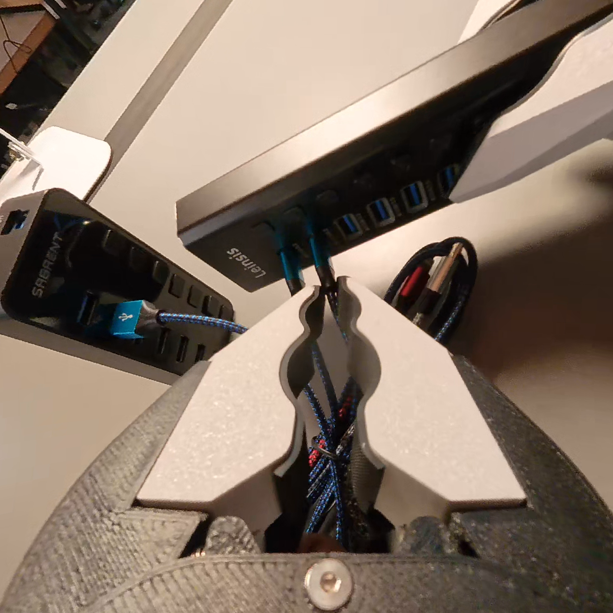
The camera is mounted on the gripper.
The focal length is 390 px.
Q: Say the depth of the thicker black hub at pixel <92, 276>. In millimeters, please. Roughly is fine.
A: 147 millimeters
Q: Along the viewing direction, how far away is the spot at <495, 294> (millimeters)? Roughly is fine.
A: 161 millimeters
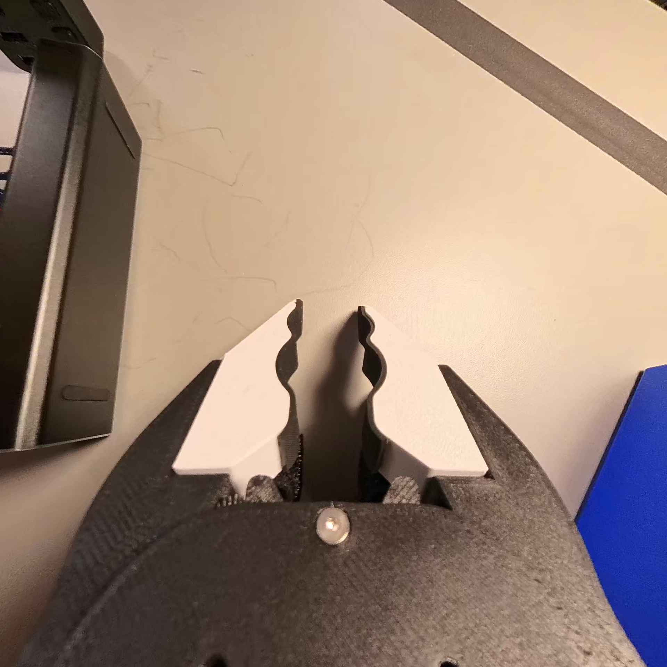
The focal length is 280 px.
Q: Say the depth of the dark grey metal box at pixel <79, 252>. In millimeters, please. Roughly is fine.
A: 109 millimeters
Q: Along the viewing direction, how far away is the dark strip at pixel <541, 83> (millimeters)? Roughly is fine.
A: 214 millimeters
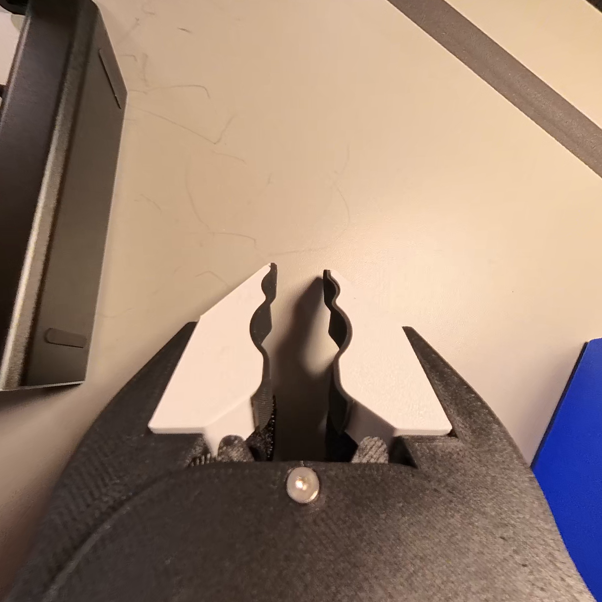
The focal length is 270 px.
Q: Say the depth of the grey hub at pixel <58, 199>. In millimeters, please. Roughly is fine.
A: 102 millimeters
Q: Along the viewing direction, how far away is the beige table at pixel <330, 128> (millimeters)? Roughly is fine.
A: 184 millimeters
